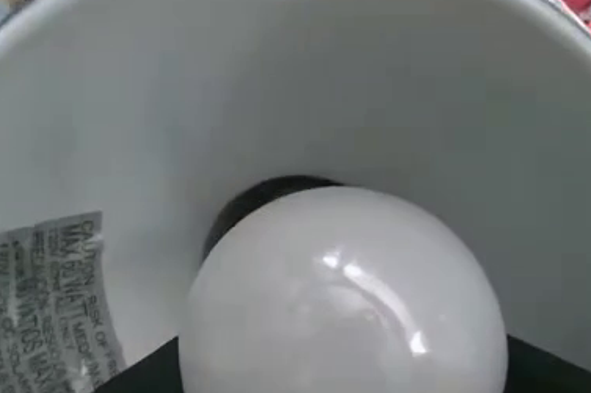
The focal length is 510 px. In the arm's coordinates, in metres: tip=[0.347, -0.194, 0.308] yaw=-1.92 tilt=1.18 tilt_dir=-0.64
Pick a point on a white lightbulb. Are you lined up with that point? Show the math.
White lightbulb: at (340, 353)
Going straight down, the gripper lands at: (343, 345)
Offset right in the picture ~ -0.020 m
Offset up in the picture ~ -0.020 m
Picture right, in the arm's axes = (cos(yaw), sin(yaw)) = (cos(-1.92), sin(-1.92)) = (-0.342, -0.940)
Picture up, in the arm's axes = (-sin(yaw), cos(yaw)) = (0.940, -0.342)
Move = offset right * picture right + offset up * picture up = -0.020 * (-0.342, -0.940) + (-0.020) * (0.940, -0.342) = (-0.012, 0.026) m
Target = tip + move = (0.347, -0.194) + (-0.012, 0.026) = (0.335, -0.168) m
Distance to move = sqrt((-0.012)**2 + 0.026**2) = 0.029 m
Lined up (within 0.02 m)? 0.029 >= 0.02, so no
